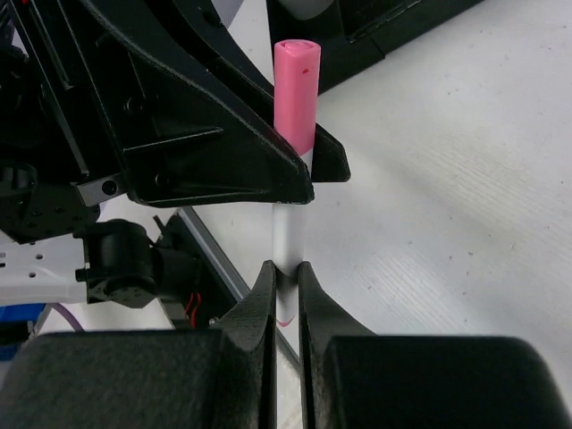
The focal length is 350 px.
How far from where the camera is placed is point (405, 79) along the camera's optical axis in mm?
341

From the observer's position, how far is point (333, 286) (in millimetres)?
348

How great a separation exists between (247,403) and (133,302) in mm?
384

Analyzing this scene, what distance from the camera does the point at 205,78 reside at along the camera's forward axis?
0.11 m

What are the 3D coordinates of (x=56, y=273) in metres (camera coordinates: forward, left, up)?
(0.330, 0.224, -0.051)

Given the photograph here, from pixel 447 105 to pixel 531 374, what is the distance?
0.32 meters

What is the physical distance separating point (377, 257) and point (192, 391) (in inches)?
12.14

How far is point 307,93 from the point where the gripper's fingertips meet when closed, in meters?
0.08

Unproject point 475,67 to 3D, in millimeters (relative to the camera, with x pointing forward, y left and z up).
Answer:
(302, -158, 133)

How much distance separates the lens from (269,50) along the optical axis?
18.55 inches

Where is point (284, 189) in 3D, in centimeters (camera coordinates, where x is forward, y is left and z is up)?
(10.7, 0.3, 0.9)

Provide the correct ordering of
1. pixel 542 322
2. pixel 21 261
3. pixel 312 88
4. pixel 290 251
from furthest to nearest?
pixel 21 261, pixel 542 322, pixel 290 251, pixel 312 88

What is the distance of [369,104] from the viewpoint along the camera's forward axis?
361 millimetres

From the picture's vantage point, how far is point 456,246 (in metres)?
0.28

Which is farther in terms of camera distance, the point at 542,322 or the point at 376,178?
the point at 376,178

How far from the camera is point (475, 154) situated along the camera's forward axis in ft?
0.95

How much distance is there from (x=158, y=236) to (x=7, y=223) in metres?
0.31

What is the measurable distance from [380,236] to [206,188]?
0.759ft

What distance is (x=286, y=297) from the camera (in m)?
0.14

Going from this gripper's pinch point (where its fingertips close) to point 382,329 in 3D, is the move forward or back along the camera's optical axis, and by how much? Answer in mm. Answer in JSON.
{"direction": "forward", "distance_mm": 162}

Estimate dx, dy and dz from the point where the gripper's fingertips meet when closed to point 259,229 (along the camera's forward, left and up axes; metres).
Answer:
(0.275, 0.039, 0.007)

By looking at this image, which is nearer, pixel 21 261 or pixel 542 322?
pixel 542 322

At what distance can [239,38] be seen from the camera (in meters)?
0.52

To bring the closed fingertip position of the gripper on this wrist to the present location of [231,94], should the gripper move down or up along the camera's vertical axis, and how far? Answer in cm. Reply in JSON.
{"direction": "up", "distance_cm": 5.8}

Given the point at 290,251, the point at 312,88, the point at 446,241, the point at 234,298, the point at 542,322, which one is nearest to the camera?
the point at 312,88

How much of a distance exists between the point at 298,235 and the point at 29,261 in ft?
1.04
